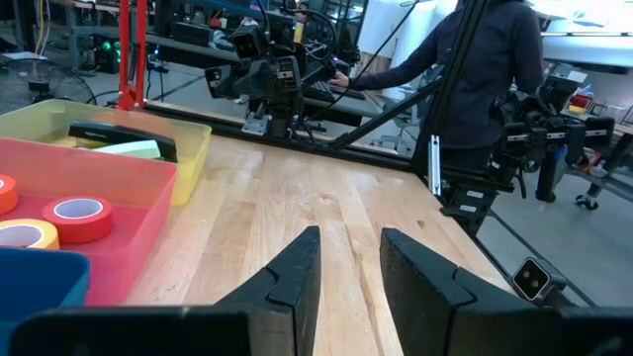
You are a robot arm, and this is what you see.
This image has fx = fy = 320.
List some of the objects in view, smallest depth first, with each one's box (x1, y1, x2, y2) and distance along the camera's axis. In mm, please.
1. blue plastic bin: [0, 248, 89, 356], 236 mm
2. yellow tape roll: [0, 219, 59, 250], 298 mm
3. red tape roll: [43, 196, 113, 243], 335 mm
4. red tape roll: [0, 174, 19, 215], 344 mm
5. red plastic bin: [0, 138, 176, 306], 373 mm
6. light green plastic object: [93, 140, 161, 159], 436 mm
7. black stapler: [68, 120, 177, 163], 446 mm
8. yellow plastic bin: [0, 100, 212, 205], 499 mm
9. black fan: [0, 59, 97, 114], 2403 mm

